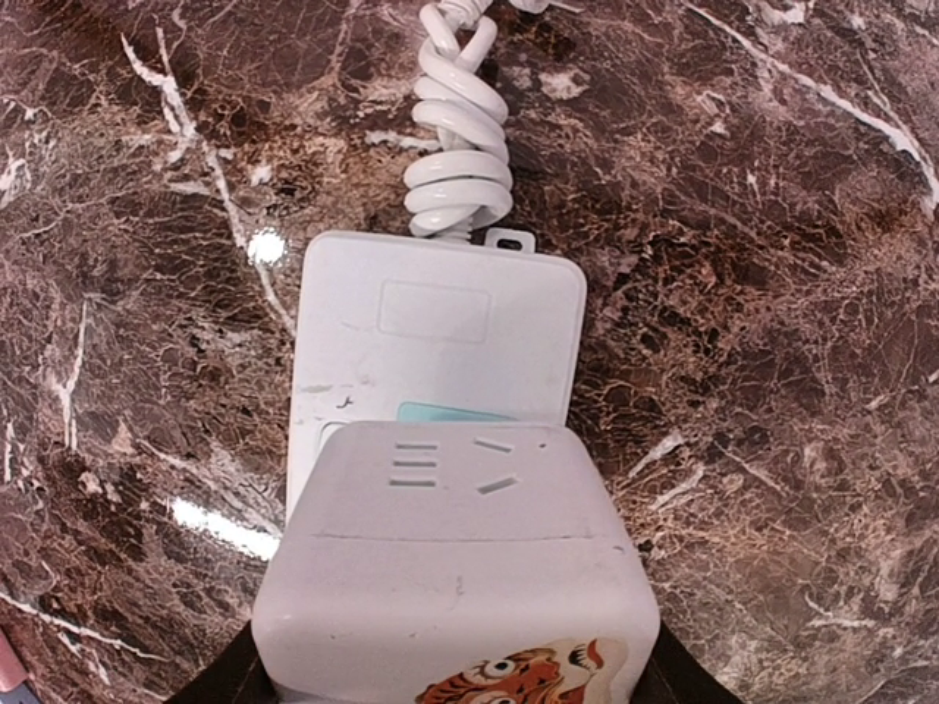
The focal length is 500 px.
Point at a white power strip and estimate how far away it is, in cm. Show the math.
Pixel: (418, 329)
Edges: (294, 372), (569, 398)
Size in pixels = √((569 - 294)² + (398 - 372)²) = 276 px
Real size ≈ 7.6 cm
Distance from the camera = focal length · real size / size in pixels = 500 · 7.6 / 276 = 13.8 cm
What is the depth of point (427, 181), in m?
0.13
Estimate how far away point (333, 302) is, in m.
0.14
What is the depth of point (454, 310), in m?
0.13
